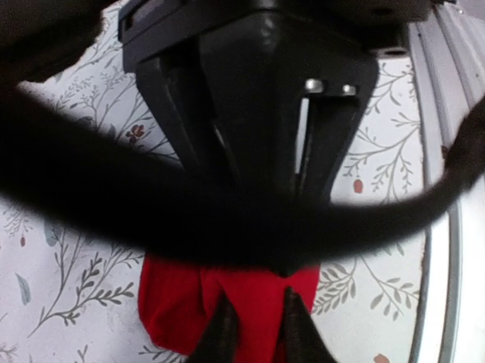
Need to know: does aligning with the socks at (177, 298) require a leftward move of the jaws? (Y/N) Y
Given the gripper's current pointing direction, how far ahead of the fingertips is the socks at (177, 298) in centimeters? Digits only. 0.7
